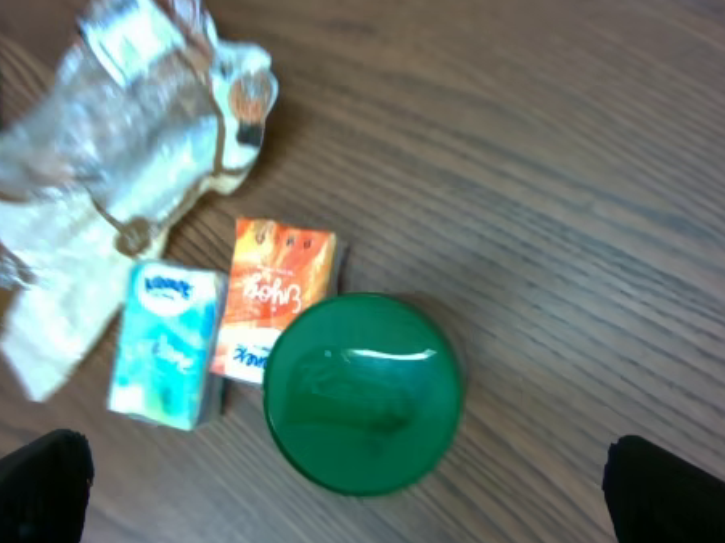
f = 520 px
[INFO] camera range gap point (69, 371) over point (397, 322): 11.9 centimeters
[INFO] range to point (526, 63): 25.1 centimeters
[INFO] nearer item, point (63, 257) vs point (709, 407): point (709, 407)
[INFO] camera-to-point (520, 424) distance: 23.5 centimeters
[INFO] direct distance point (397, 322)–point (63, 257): 19.8 centimeters
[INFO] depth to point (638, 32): 24.2 centimeters
